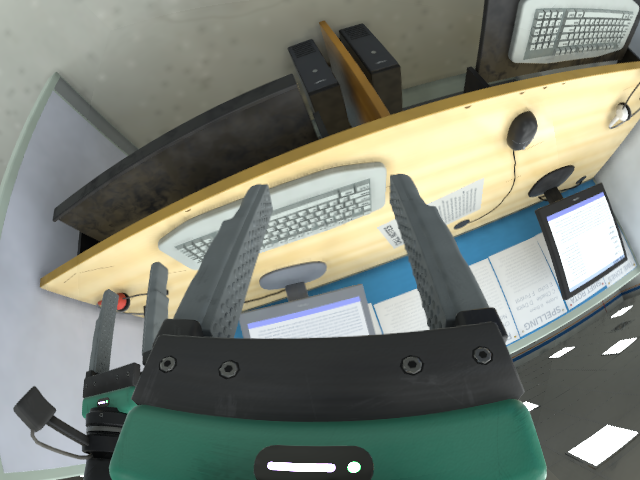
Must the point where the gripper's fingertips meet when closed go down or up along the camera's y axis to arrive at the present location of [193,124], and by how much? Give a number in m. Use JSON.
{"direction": "up", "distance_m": 0.162}

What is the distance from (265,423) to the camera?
0.158 feet

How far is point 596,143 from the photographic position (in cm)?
65.9

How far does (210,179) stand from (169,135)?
0.138 m

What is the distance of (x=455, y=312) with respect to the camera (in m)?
0.078

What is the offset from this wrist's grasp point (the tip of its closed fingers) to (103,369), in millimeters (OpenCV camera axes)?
(-217, 152, 66)

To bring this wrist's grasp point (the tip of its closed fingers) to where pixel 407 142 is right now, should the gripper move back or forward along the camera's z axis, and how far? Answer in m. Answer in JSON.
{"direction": "forward", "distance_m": 0.313}

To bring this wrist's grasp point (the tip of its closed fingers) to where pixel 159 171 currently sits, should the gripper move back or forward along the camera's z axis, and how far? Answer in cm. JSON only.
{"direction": "forward", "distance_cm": 34.4}

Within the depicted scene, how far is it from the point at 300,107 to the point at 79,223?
0.538 metres

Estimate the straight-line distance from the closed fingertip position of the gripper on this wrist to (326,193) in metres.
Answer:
0.360

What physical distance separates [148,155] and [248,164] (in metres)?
0.193

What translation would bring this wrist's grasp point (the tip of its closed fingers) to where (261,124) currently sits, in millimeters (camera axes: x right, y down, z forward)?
(-105, -170, 328)

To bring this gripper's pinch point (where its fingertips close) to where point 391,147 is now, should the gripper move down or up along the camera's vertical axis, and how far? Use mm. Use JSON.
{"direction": "up", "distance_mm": 125}

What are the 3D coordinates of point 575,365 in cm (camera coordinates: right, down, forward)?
(497.3, 244.3, 422.8)

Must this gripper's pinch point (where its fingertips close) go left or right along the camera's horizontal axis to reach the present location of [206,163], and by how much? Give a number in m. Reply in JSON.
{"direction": "left", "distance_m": 0.216}

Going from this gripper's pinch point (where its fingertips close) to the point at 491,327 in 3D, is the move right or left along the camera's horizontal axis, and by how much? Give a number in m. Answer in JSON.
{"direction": "right", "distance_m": 0.033}

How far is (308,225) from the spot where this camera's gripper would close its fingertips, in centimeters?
42.8

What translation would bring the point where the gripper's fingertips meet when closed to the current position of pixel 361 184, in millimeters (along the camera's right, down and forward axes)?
(65, -69, 353)

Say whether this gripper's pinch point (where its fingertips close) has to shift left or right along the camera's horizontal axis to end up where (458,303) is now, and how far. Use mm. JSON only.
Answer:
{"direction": "right", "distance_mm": 33}

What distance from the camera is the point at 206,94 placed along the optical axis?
1.060 meters
